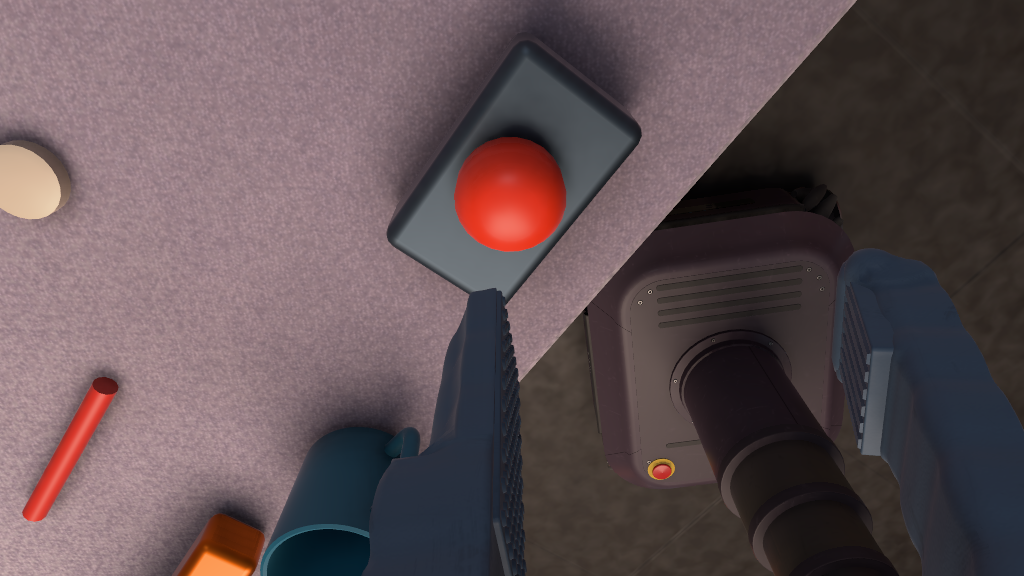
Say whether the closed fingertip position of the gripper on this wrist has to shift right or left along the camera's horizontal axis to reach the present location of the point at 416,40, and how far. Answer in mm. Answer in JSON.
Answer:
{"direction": "left", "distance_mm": 52}

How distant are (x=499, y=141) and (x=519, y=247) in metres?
0.053

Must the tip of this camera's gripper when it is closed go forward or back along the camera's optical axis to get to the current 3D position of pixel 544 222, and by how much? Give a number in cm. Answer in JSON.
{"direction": "forward", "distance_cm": 11.5}

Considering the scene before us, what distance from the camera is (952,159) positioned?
1132mm

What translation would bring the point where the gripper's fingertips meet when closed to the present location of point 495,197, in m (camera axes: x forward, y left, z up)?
(0.106, 0.008, 0.057)

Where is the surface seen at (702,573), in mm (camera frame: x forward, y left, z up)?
(1577, -452, -677)

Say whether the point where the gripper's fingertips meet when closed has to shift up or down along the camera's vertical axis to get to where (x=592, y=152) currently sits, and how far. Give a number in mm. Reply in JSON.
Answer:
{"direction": "up", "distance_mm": 83}

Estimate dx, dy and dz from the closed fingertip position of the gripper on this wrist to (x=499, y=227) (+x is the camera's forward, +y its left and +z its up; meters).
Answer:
(0.113, 0.006, 0.044)

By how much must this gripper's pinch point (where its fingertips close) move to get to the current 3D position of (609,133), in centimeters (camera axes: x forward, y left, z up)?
(12.8, -4.8, 9.2)

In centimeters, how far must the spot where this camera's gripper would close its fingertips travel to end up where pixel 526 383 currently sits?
113.7

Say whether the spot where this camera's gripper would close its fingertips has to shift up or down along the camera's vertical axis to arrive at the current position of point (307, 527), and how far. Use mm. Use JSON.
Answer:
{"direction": "down", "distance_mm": 124}

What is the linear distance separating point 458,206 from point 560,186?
0.167 feet

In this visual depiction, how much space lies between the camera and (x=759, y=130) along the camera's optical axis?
1.105 meters

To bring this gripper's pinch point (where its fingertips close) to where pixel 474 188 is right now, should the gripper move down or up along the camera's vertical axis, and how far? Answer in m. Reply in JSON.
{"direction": "up", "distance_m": 0.062}

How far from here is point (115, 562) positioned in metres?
0.530

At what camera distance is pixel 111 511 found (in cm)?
50.6

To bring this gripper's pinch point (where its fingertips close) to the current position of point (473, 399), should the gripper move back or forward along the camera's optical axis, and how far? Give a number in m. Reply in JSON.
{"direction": "back", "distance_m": 0.057}

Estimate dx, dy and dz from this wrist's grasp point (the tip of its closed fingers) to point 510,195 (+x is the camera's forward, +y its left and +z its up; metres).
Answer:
(0.106, 0.001, 0.058)

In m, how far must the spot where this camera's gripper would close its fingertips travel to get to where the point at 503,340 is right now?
0.027

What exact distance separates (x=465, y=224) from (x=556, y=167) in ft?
0.172
